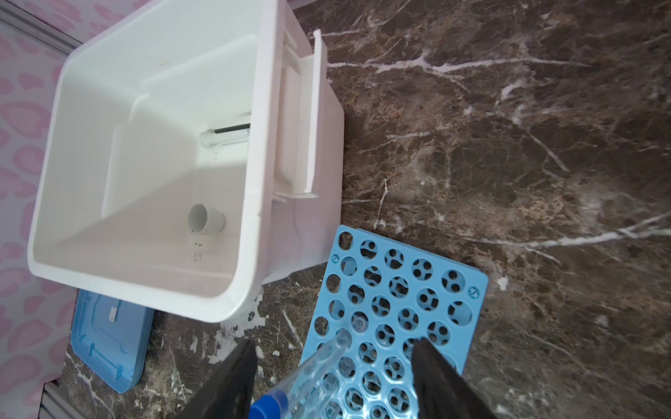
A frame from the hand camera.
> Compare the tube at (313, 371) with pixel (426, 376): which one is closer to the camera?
pixel (426, 376)
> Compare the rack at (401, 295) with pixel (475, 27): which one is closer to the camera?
rack at (401, 295)
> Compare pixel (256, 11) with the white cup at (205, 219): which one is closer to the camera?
pixel (256, 11)
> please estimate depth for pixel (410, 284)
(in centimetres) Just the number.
20.2
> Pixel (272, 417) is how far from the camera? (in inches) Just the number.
4.9
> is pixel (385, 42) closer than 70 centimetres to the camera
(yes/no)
yes
